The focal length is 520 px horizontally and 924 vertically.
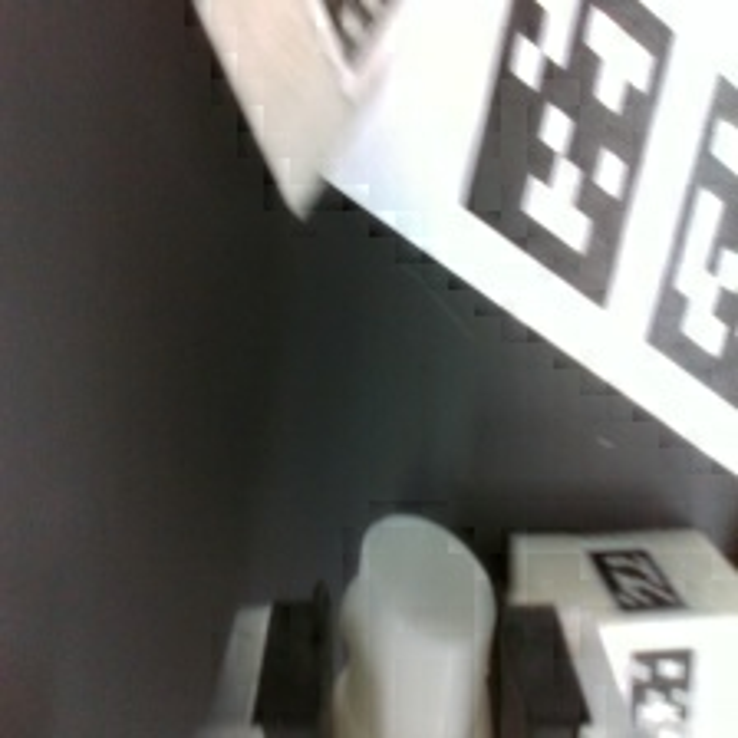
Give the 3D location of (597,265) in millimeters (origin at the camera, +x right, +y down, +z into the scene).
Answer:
(67, -16, 155)

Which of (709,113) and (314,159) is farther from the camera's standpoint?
(709,113)

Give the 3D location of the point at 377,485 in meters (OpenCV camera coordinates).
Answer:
(0.001, 0.021, 0.160)

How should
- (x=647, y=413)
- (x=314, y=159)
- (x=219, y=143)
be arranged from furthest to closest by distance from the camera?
(x=647, y=413)
(x=219, y=143)
(x=314, y=159)

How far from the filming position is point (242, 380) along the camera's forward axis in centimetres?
15.2

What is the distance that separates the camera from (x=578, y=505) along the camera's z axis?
6.56 inches

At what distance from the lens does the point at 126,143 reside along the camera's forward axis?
141 millimetres

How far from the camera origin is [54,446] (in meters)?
0.151

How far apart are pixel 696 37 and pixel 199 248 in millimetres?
145

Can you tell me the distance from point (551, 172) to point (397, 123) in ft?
0.150

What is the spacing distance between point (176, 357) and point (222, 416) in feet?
0.053

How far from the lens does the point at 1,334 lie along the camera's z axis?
14.5cm

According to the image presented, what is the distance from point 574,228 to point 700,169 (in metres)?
0.038

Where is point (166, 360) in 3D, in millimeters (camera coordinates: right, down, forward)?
(-60, 0, 150)

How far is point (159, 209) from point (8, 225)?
4.0 cm

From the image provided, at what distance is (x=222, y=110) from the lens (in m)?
0.141

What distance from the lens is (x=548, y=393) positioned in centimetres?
16.0

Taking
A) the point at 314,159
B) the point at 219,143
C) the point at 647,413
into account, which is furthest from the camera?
the point at 647,413

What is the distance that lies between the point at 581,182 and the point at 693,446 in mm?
63

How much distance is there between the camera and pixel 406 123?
0.477 ft

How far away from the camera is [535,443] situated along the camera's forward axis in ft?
0.533

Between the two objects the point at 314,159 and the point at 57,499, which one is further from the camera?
the point at 57,499
